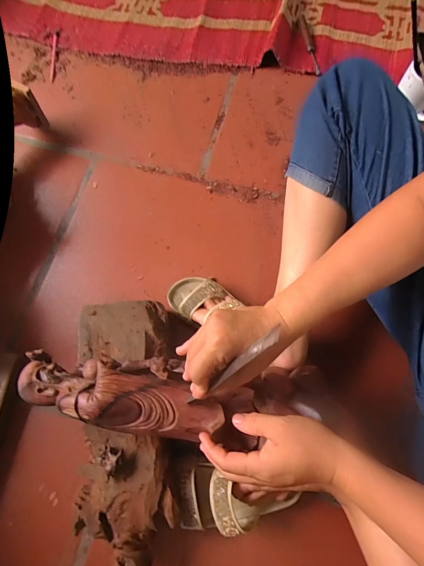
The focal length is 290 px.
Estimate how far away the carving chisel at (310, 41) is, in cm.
71.0
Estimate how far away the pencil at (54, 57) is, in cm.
72.3
